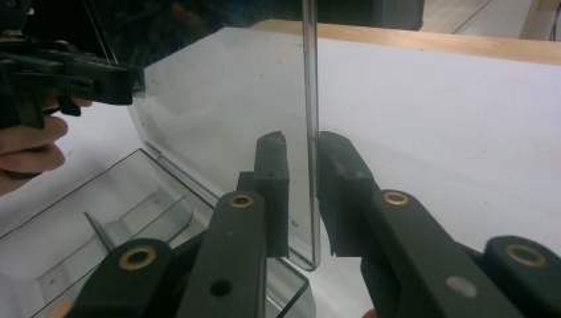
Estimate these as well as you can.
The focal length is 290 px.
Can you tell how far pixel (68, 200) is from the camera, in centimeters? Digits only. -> 20.5
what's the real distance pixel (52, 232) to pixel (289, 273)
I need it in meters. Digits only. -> 0.184
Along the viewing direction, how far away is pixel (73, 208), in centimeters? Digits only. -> 21.0
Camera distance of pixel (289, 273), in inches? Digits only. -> 5.0
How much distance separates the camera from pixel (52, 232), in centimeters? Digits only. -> 20.5
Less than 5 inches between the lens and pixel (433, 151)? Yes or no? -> no
